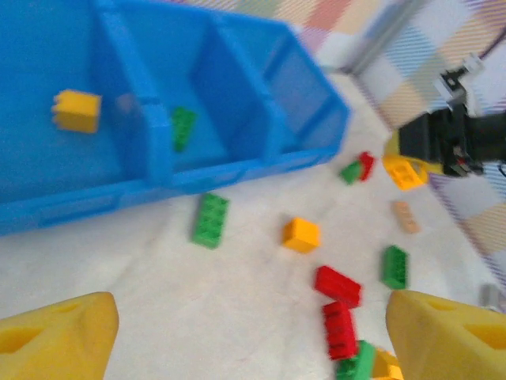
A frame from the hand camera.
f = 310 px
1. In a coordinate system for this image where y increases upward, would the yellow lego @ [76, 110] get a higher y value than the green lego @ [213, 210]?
yes
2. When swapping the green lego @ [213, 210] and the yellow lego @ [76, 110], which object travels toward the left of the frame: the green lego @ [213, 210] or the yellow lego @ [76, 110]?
the green lego
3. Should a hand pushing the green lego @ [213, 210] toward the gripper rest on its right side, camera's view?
no
